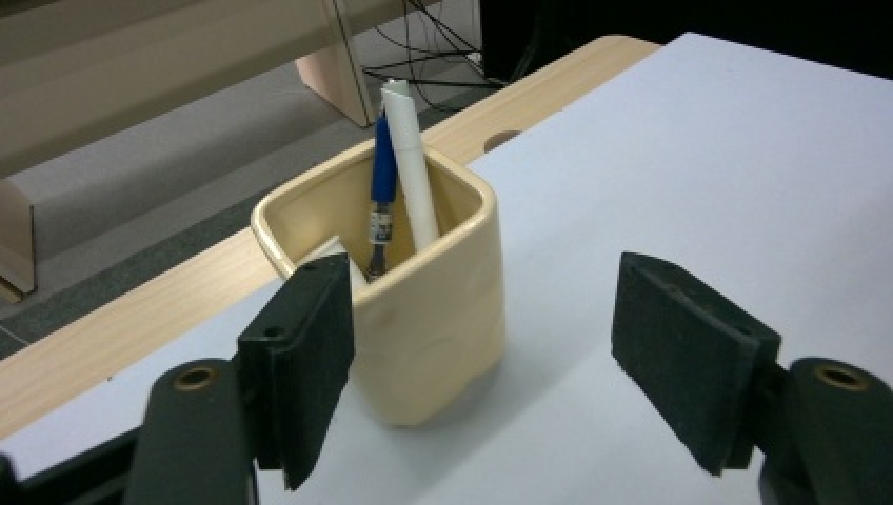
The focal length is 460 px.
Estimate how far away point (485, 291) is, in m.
0.196
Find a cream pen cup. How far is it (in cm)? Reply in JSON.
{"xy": [422, 306], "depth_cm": 17.2}
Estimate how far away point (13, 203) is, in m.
1.649
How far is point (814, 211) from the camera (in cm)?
29.8
